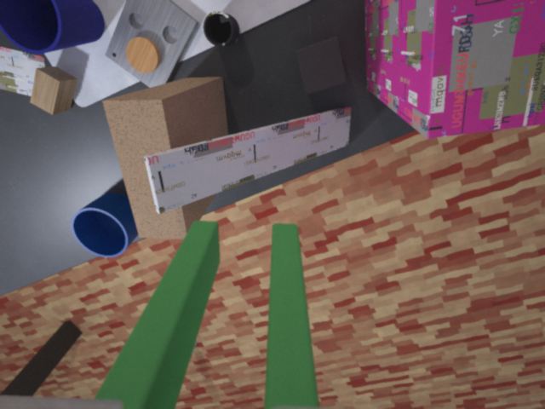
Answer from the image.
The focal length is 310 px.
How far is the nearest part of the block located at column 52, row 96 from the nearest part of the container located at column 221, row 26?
approx. 18.9 cm
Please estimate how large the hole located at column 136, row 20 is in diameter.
approx. 1.6 cm
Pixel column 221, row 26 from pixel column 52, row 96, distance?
approx. 22.5 cm
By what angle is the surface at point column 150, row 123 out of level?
approx. 0°
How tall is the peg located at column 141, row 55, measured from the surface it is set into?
approx. 0.8 cm
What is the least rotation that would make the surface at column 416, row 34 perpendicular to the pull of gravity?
approx. 90°
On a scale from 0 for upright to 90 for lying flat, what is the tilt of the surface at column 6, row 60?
approx. 90°
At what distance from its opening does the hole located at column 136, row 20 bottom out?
approx. 0.5 cm
